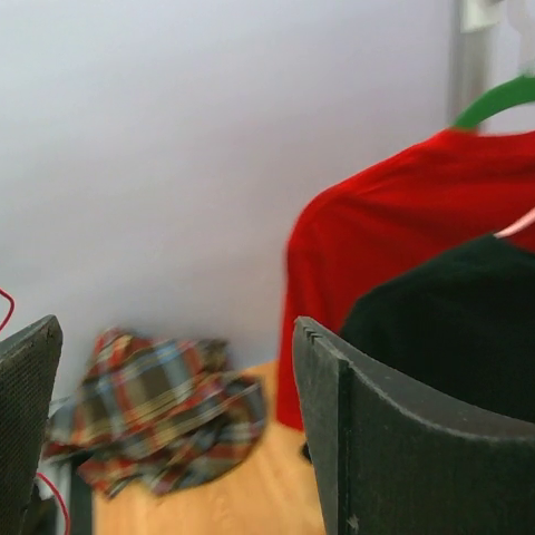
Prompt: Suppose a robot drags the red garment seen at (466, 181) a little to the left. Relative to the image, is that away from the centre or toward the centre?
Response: toward the centre

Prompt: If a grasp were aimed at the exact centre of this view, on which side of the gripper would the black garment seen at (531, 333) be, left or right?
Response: right

